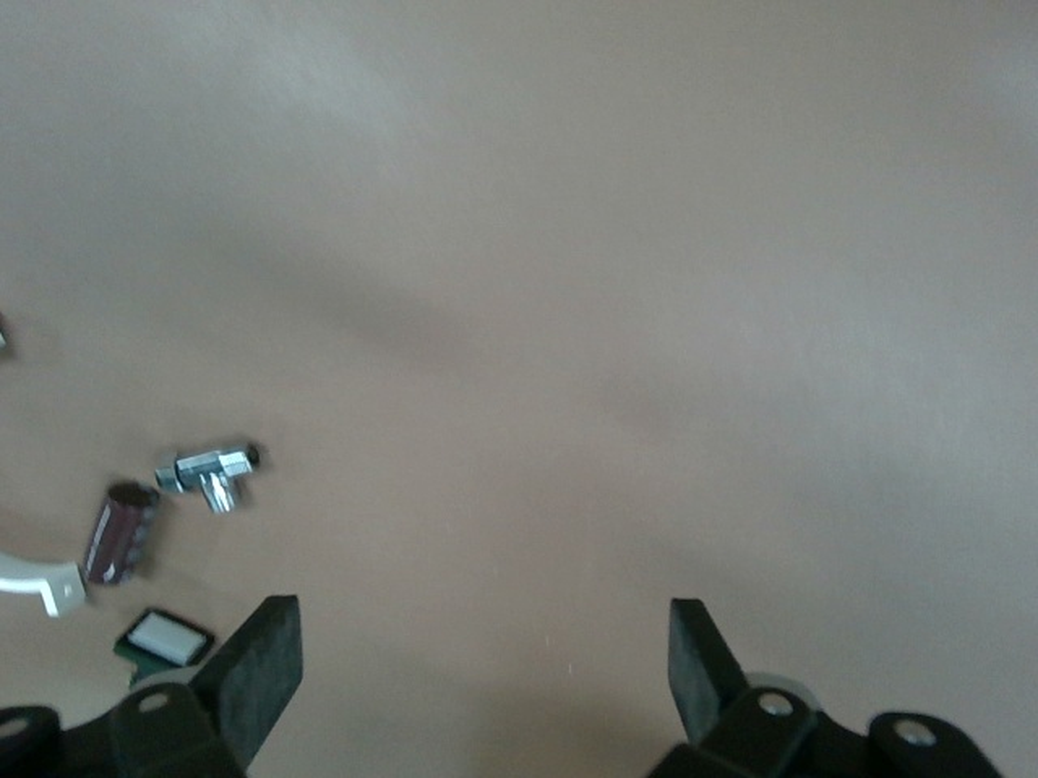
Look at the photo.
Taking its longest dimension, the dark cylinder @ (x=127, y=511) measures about 6.6 cm.
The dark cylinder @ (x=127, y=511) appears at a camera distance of 38.0 cm.
